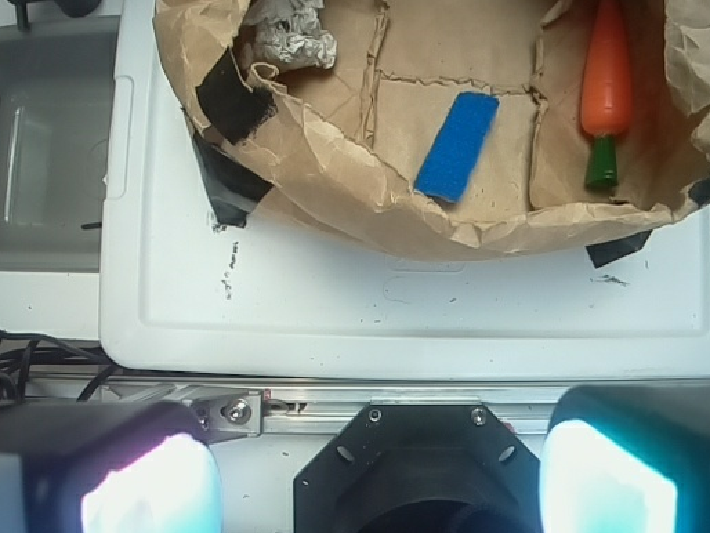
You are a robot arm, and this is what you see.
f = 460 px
How far from the camera would you say the point at 236,28 is in cm? Format: JSON
=> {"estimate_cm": 18.6}
How far from the camera would you say the blue sponge at 457,144 is in cm? Format: JSON
=> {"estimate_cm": 26.6}
How far from the camera would you say the white lid at 428,305 is in cm? Format: JSON
=> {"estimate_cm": 27.8}
How far from the camera would you say the point at 438,111 is in cm? Format: JSON
=> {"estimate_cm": 28.7}
